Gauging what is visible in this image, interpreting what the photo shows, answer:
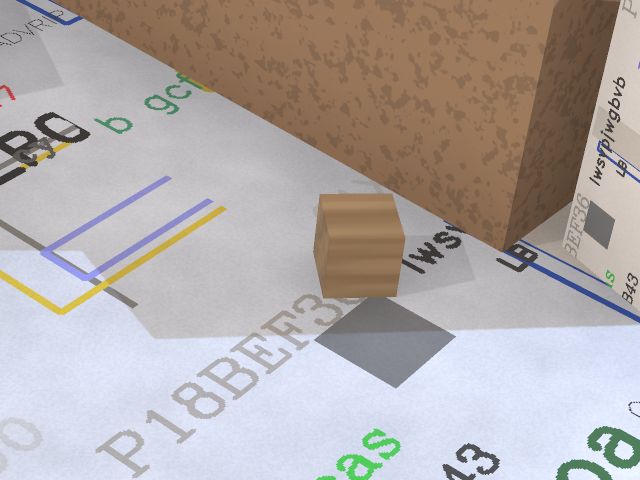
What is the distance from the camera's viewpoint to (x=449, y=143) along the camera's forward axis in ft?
1.366

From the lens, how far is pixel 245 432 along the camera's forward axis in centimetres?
35.6

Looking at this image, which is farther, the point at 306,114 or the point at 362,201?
the point at 306,114

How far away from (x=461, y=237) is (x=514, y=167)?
3.0cm

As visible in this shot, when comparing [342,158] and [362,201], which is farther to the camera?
[342,158]

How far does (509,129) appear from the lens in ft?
1.312

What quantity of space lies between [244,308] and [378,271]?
1.44 inches

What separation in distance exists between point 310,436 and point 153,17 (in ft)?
0.581

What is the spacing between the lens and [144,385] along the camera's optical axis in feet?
1.198

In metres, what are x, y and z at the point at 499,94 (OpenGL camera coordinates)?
(0.048, 0.039, -0.397)

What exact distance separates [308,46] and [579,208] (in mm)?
92

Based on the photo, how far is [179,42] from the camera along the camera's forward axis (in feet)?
1.559

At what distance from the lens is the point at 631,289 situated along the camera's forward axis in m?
0.404

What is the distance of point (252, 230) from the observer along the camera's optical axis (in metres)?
0.419

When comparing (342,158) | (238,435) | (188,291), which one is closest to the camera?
(238,435)

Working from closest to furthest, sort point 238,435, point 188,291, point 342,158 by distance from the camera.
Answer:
point 238,435
point 188,291
point 342,158

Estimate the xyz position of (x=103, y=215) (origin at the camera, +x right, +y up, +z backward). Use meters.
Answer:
(-0.060, 0.007, -0.418)

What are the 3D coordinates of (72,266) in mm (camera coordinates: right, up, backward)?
(-66, -7, -399)

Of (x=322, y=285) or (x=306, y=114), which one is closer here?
(x=322, y=285)

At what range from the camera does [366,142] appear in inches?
17.25

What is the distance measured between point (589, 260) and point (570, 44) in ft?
0.205

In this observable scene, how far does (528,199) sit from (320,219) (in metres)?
0.061

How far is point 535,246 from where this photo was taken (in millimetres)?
425
